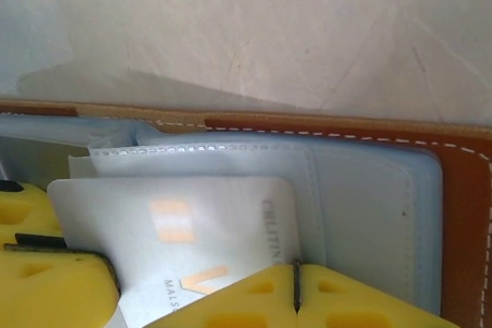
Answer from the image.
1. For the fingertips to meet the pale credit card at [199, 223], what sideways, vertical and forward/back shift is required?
Left 0.021 m; up 0.014 m; forward 0.005 m.
